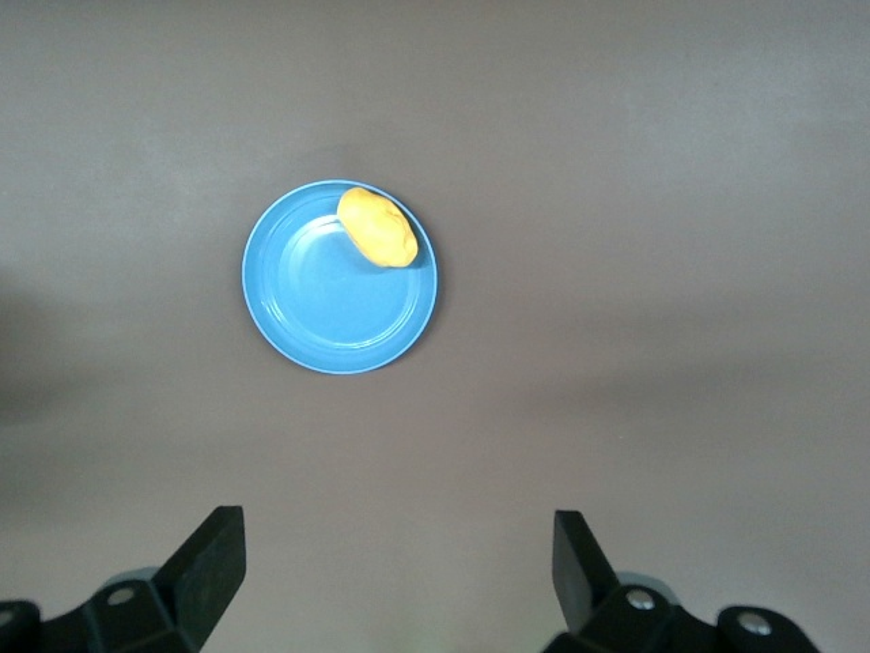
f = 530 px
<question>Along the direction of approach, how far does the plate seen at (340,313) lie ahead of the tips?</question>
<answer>about 0.400 meters</answer>
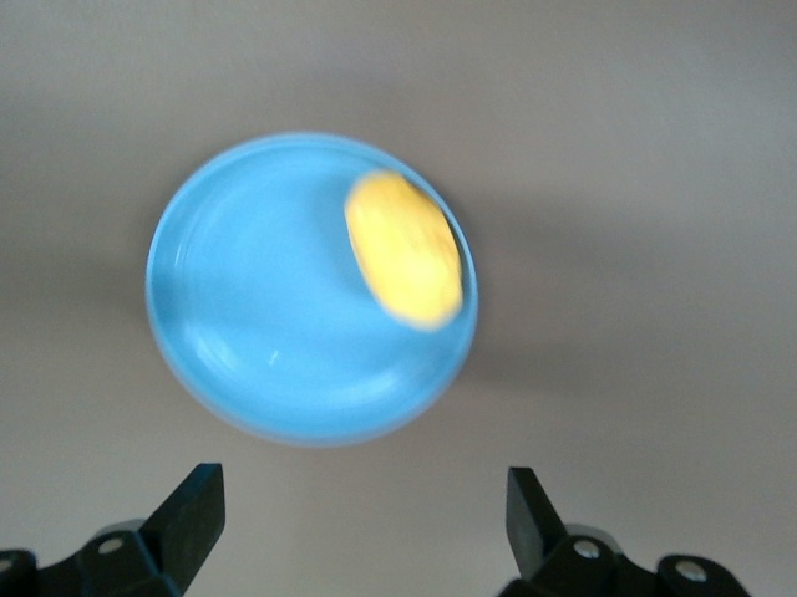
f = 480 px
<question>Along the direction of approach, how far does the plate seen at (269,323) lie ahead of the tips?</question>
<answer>about 0.150 meters</answer>
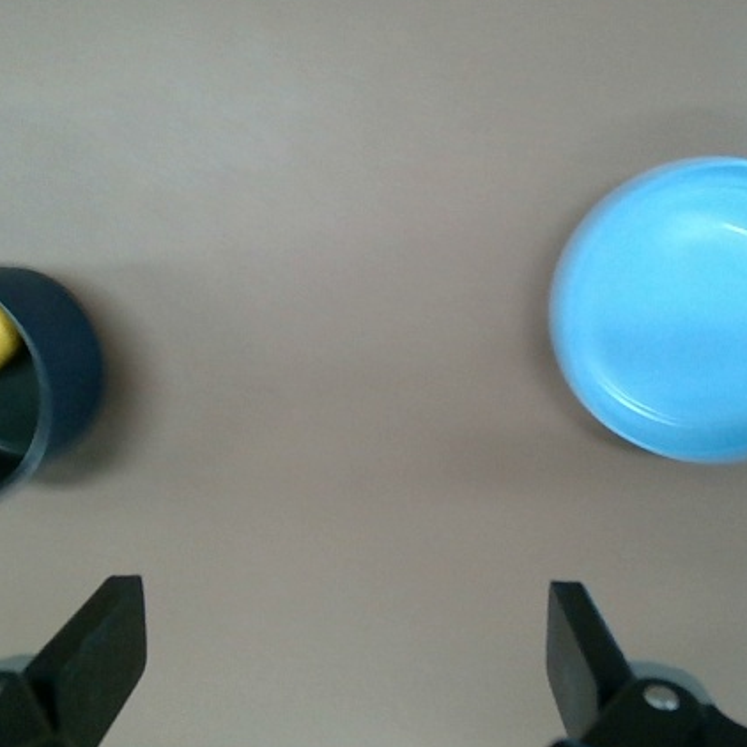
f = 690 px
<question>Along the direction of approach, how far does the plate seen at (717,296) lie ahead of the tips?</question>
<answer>about 0.301 meters</answer>
